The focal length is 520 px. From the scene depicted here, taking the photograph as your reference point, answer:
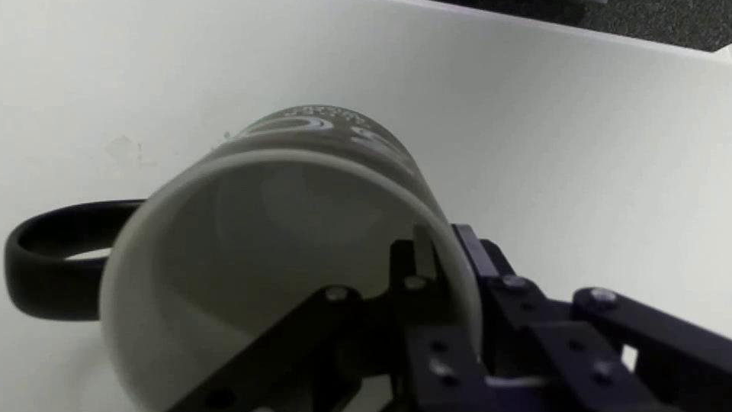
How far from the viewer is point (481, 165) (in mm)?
267

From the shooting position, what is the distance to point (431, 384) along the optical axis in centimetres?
8.6

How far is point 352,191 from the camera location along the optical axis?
0.209m

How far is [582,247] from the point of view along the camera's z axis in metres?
0.280

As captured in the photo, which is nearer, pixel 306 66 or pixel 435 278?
pixel 435 278

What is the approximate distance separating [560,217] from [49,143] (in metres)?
0.264

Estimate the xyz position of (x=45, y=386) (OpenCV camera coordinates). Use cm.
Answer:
(-18.4, 10.3, 29.1)

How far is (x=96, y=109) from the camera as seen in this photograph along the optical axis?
0.253 metres

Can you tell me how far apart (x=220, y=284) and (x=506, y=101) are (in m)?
0.163

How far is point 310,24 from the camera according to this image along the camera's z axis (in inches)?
9.72

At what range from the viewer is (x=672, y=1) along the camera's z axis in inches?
43.77

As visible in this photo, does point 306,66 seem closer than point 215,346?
No

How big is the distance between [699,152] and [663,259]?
2.26 inches

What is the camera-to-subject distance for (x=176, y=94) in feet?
0.828

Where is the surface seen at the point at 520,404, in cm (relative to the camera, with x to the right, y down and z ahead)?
(2.6, 3.3, 9.0)

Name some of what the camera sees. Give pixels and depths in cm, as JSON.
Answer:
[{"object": "black cup", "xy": [162, 281], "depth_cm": 15.9}]

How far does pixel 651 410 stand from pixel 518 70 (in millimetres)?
203

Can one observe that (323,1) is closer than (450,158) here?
Yes
